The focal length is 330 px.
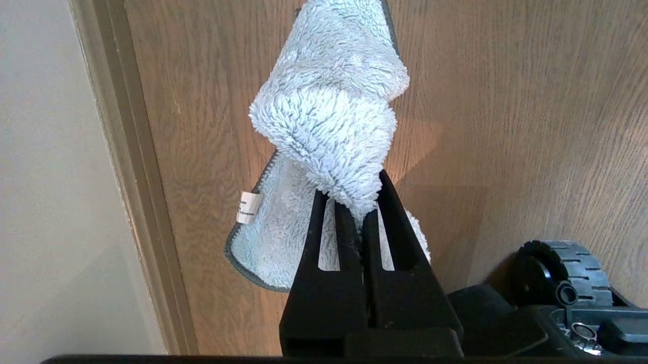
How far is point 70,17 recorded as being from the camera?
335 mm

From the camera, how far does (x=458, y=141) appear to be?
1.513ft

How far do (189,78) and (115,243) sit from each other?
0.234 m

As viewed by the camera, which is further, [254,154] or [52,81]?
[254,154]

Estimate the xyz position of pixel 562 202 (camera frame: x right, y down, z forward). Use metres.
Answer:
(0.361, 0.025, 0.494)

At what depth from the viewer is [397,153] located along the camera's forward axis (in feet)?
1.549

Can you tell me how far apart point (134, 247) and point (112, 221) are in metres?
0.062

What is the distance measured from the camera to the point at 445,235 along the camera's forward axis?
52.4cm

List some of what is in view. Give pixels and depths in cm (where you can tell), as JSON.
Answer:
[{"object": "fluffy light grey-blue microfibre cloth", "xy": [329, 117]}, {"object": "brown wood-grain plank floor", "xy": [506, 100], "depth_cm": 43.7}]

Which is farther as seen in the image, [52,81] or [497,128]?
[497,128]

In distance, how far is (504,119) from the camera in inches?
17.60

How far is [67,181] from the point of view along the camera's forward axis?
341 mm

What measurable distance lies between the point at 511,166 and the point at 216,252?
47.7cm

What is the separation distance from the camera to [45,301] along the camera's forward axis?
322 millimetres

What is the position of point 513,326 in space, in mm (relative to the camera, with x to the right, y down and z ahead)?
(217, 162, 373)

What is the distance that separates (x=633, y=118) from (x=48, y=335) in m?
0.746

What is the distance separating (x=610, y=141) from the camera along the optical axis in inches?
17.87

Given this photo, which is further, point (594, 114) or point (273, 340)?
point (273, 340)
